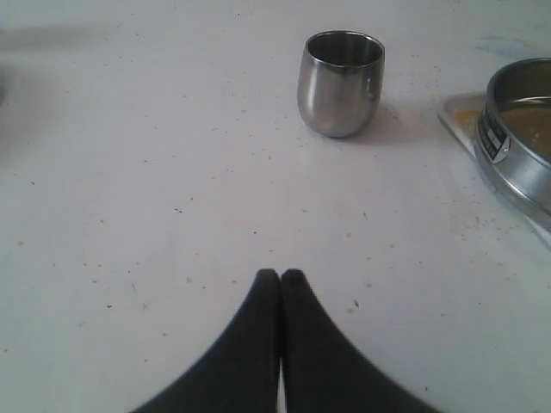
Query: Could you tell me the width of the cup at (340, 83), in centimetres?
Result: I'd estimate 7.6 cm.
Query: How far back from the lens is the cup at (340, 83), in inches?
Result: It's roughly 14.2 in from the lens.
